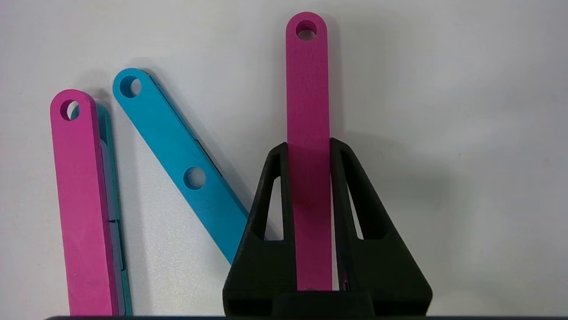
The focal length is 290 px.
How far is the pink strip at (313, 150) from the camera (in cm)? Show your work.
Actual span ≈ 1.7 cm
Edges: (287, 151), (329, 150)
Span in the image = √((329 − 287)² + (151 − 150)²) = 42 px
Depth = focal length × actual span / span in the image = 290 × 1.7 / 42 = 11.7 cm
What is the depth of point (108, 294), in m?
0.125
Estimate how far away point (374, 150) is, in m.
0.127
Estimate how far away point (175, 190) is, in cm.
13.4
